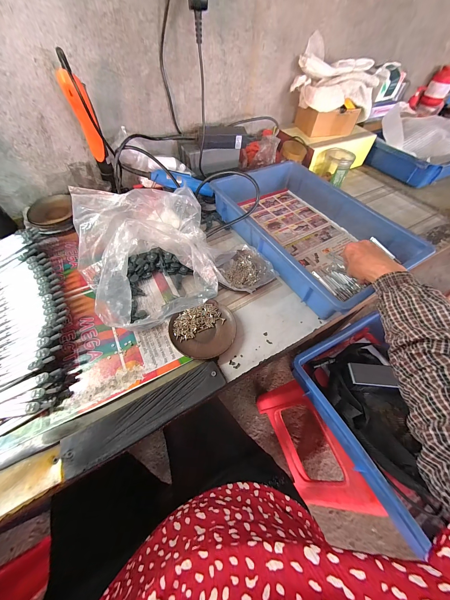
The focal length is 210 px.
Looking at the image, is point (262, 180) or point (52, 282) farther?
point (262, 180)

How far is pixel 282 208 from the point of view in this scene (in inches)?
23.95

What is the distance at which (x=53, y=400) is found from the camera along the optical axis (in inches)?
12.04

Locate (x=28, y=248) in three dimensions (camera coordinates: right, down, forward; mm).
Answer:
(-391, -103, 424)

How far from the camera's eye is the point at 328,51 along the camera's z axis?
2.114 feet

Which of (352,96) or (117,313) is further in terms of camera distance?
(352,96)

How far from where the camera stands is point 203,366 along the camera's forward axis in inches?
13.59

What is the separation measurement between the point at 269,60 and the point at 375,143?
464 millimetres

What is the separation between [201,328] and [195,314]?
0.028 meters

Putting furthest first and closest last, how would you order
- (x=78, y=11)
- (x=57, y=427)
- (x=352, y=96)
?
(x=352, y=96) → (x=78, y=11) → (x=57, y=427)

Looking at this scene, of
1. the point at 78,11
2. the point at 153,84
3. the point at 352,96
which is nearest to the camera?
the point at 78,11

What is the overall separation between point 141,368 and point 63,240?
382 millimetres

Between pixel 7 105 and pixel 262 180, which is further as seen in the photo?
pixel 262 180

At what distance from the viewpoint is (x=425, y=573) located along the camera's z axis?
15.7cm

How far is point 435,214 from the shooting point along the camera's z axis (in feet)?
2.105

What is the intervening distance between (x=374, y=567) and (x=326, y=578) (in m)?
0.040

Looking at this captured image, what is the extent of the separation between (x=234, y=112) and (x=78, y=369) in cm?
77.0

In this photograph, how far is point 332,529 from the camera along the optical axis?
707 mm

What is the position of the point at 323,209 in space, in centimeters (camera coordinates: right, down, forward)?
(27.9, -25.6, 60.1)

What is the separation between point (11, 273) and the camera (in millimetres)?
400

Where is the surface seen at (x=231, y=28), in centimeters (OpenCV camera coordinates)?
(1.6, -62.9, 49.4)

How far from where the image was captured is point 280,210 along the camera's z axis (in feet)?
1.982

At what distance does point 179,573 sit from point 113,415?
0.180 metres
